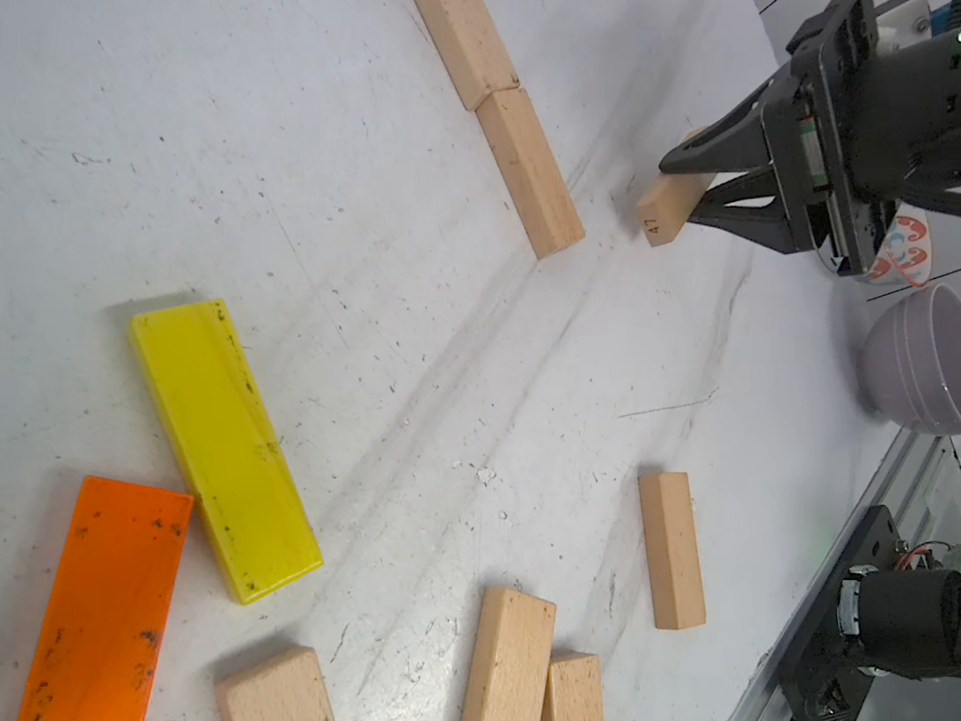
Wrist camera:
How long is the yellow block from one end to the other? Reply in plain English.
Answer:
The true length of the yellow block, not its pixel size, is 8.8 cm.
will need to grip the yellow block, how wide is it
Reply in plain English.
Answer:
For the yellow block, the width is 2.9 cm.
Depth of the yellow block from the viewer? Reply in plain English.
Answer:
Seen from the camera, the yellow block lies at a depth of 18.4 cm.
